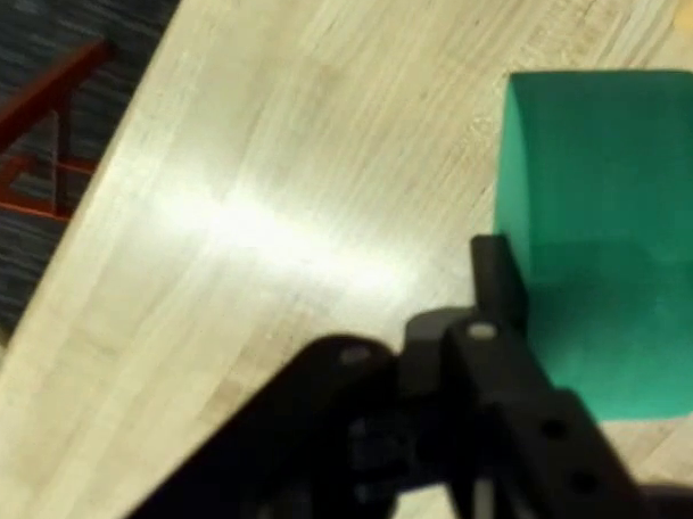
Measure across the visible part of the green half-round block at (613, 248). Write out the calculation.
True size ≈ 6.6 cm
Opposite edges: (613, 71), (613, 420)
Size in pixels = 420 - 71 = 349 px
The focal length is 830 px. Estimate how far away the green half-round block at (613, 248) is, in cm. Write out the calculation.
Distance from the camera = focal length * true size / size in pixels = 830 * 6.6 / 349 = 15.7 cm
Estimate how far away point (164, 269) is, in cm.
41.7
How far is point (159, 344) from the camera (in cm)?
43.7
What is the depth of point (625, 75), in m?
0.162
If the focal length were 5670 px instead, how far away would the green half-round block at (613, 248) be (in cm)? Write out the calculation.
Distance from the camera = focal length * true size / size in pixels = 5670 * 6.6 / 349 = 107.2 cm
